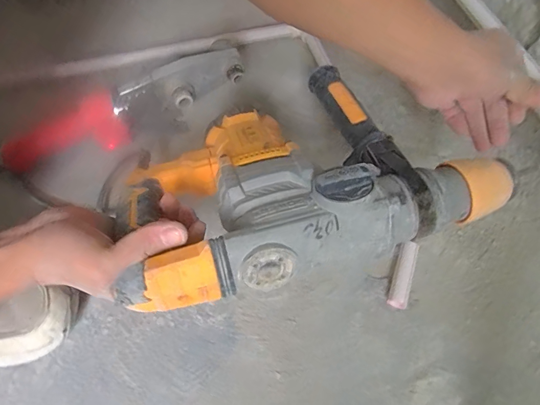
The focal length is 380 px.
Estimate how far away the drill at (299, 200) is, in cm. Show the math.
Edge pixels: (114, 296), (512, 180)
Real span ≈ 39.2 cm
Span in pixels = √((512 - 114)² + (296 - 180)²) = 415 px
Distance from the camera = focal length × real span / span in pixels = 380 × 39.2 / 415 = 35.9 cm
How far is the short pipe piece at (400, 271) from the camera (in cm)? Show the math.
Edge pixels: (410, 241), (396, 308)
Real span ≈ 7.9 cm
Span in pixels = √((410 - 396)² + (308 - 241)²) = 68 px
Distance from the camera = focal length × real span / span in pixels = 380 × 7.9 / 68 = 44.1 cm
